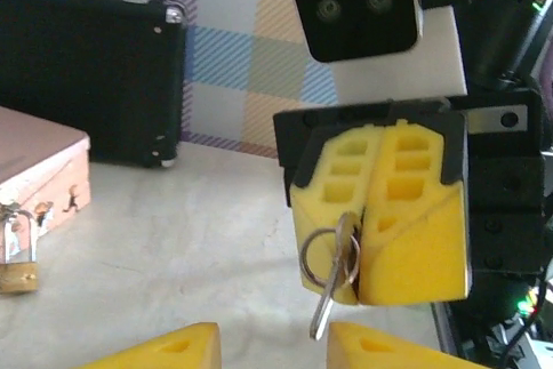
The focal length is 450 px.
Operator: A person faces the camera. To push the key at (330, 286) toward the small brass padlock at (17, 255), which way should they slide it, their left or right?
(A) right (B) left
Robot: A
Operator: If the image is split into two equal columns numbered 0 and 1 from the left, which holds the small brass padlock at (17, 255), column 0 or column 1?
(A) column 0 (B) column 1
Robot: A
